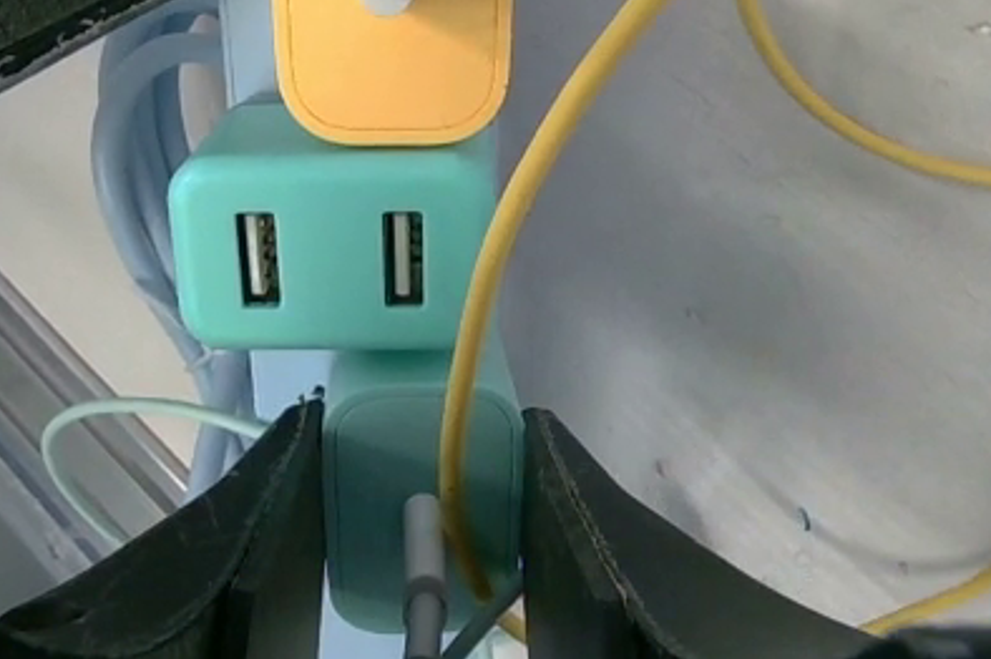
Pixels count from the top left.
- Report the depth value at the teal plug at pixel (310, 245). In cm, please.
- Around 12.1 cm.
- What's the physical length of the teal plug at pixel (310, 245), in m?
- 0.038 m or so.
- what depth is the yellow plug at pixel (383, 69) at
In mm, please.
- 115 mm.
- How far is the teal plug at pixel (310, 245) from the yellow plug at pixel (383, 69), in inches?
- Approximately 0.9 in.
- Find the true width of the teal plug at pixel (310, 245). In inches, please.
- Just about 1.0 in.
